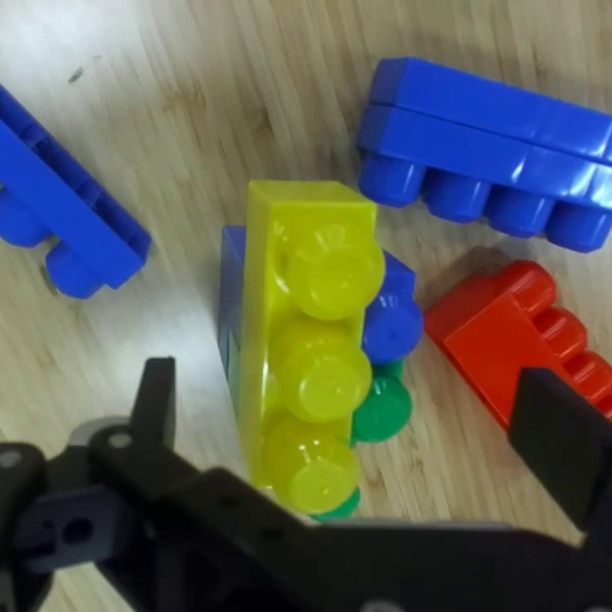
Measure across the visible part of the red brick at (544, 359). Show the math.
Real size ≈ 6.0 cm
Edge pixels: (481, 402), (587, 331)
Size in the image = √((587 − 481)² + (402 − 331)²) = 128 px
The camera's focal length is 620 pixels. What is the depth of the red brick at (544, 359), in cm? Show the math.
Distance = focal length × real size / size in the image = 620 × 6.0 / 128 = 29.1 cm
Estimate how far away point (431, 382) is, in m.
0.327
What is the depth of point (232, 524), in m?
0.086
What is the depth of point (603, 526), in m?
0.088
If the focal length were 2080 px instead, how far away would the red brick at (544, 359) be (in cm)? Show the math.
Distance = focal length × real size / size in the image = 2080 × 6.0 / 128 = 97.5 cm
